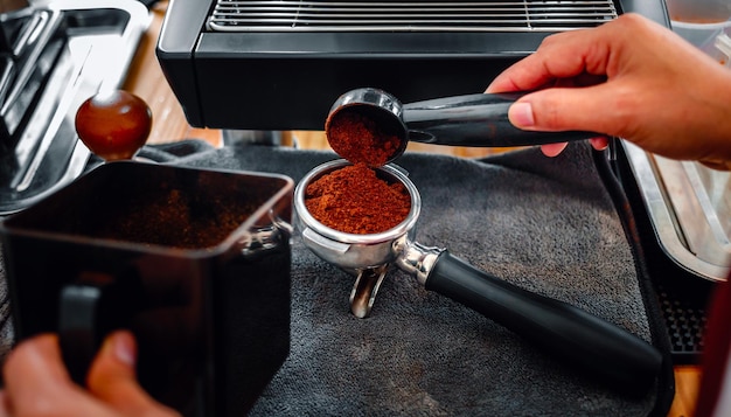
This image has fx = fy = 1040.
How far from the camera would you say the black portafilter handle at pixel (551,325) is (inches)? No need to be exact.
21 in
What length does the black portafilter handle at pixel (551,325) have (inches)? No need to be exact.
5 in
